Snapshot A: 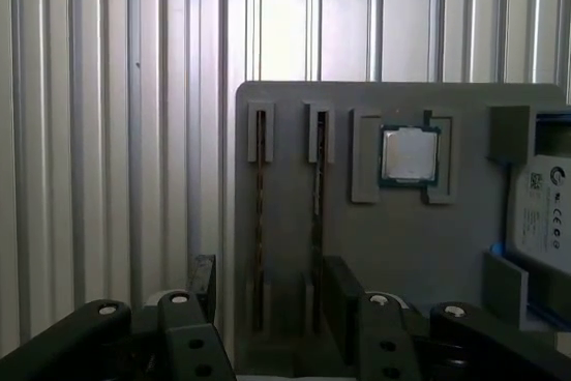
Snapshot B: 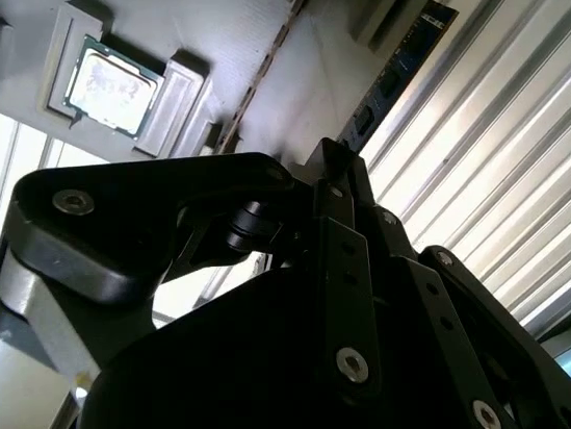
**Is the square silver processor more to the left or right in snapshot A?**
right

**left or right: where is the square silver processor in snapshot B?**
left

